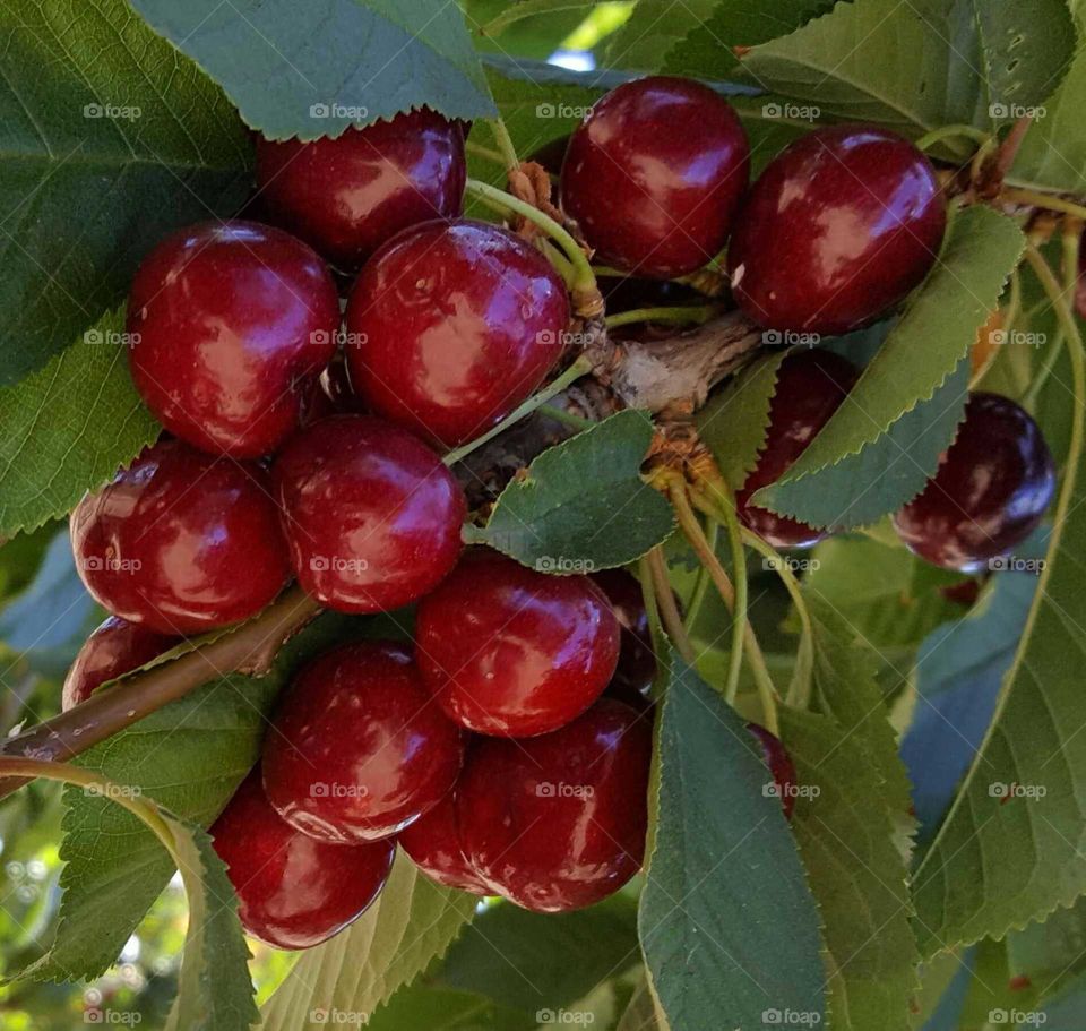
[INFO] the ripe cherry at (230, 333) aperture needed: 0.024 metres
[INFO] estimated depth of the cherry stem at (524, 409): 0.211 metres
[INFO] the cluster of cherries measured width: 0.092 metres
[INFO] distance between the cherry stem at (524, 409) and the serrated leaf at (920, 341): 0.044 metres
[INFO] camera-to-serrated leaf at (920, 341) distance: 0.208 metres
